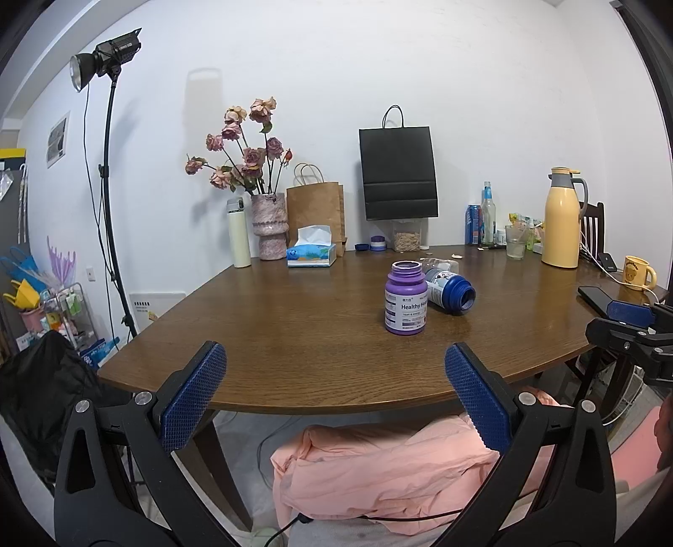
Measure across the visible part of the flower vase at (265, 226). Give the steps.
Actual size ≈ 13.0 cm
Endpoints: (252, 228), (288, 225)
Apparent size = √((288 - 252)² + (228 - 225)²) = 36 px
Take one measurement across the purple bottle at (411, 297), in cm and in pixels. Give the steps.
Actual size ≈ 6.1 cm
Endpoints: (385, 297), (427, 297)
Apparent size = 427 - 385 = 42 px
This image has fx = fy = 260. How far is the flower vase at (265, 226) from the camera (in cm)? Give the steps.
Distance from the camera = focal length × actual size / apparent size = 260 × 13.0 / 36 = 93.9 cm
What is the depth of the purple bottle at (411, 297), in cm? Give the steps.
Distance from the camera = focal length × actual size / apparent size = 260 × 6.1 / 42 = 37.8 cm
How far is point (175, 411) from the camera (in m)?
0.061
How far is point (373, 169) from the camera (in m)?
0.832
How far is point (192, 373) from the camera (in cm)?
7.9
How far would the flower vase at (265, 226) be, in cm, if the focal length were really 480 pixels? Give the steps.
Distance from the camera = focal length × actual size / apparent size = 480 × 13.0 / 36 = 173.3 cm
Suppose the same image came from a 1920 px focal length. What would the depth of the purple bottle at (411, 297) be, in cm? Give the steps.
Distance from the camera = focal length × actual size / apparent size = 1920 × 6.1 / 42 = 278.9 cm
